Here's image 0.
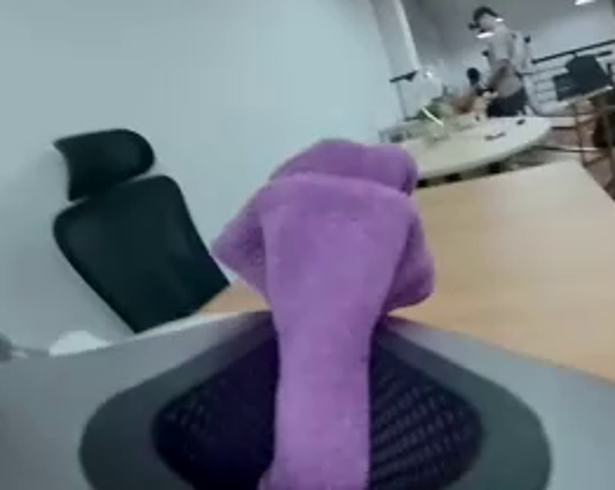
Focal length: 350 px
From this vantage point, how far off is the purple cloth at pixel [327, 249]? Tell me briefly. Looks like 10.0 centimeters.
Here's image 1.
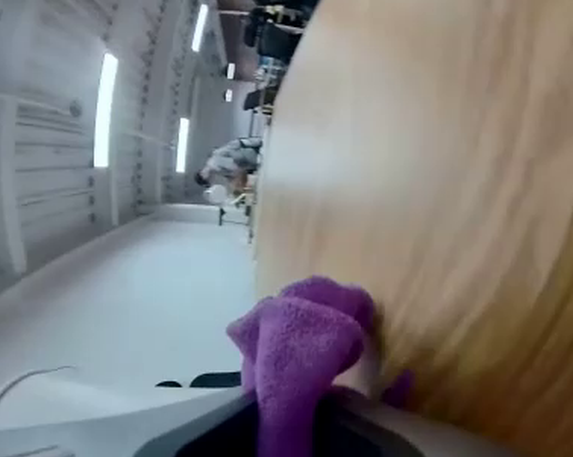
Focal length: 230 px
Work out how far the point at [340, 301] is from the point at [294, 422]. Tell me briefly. About 5.7 centimeters.
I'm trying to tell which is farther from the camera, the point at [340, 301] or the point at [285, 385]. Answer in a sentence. I'd go with the point at [340, 301].
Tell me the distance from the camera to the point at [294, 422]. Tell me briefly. Around 6.6 centimeters.
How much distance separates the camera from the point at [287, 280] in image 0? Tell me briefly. Looks like 10.3 centimeters.
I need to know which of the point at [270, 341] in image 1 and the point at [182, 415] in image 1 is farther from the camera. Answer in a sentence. The point at [270, 341] in image 1 sits farther back.
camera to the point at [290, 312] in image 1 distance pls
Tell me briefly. Maybe 8.8 centimeters.
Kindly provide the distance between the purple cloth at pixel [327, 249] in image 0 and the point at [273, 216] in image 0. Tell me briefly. Roughly 1.9 centimeters.
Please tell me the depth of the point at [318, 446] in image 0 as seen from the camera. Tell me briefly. Around 10.2 centimeters.
